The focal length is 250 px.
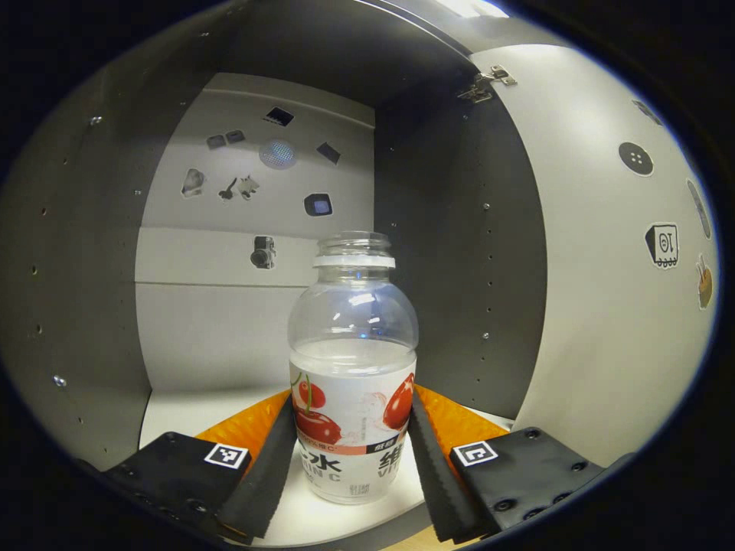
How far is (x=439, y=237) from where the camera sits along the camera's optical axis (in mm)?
309

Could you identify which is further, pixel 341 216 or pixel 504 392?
pixel 341 216

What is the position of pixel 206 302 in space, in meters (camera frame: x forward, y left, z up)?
(0.254, 0.198, -0.038)

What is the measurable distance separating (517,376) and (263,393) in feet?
1.02

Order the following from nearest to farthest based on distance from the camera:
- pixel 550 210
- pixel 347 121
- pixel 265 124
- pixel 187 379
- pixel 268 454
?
pixel 268 454, pixel 550 210, pixel 187 379, pixel 265 124, pixel 347 121

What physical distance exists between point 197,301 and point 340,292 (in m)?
0.24

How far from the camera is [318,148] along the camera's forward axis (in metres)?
0.36

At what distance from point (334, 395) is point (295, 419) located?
0.04 meters

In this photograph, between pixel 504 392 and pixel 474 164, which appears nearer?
pixel 504 392

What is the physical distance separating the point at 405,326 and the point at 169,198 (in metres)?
0.33

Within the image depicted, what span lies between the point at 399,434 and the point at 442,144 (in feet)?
1.25

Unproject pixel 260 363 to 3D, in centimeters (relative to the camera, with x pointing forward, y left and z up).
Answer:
(29.6, 14.6, -13.9)

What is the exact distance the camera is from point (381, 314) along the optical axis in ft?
0.35

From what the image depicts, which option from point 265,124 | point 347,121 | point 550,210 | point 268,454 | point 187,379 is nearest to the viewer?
point 268,454

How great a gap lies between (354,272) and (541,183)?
22.0 cm

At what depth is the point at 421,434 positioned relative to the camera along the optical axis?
0.09 m

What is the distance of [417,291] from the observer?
335 millimetres

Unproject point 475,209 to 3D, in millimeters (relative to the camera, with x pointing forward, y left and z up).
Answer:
(265, -130, 90)

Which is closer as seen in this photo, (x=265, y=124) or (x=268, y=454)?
(x=268, y=454)

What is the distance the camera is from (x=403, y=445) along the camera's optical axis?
0.11 meters

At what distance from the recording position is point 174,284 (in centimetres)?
22.7

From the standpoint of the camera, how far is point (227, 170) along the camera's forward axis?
273 millimetres

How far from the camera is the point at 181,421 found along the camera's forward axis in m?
0.16
